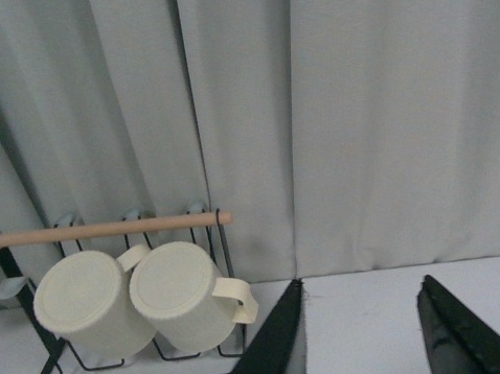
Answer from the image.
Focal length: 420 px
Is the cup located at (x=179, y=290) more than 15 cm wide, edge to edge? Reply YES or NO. NO
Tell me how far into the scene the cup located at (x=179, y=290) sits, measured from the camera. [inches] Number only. 14.0
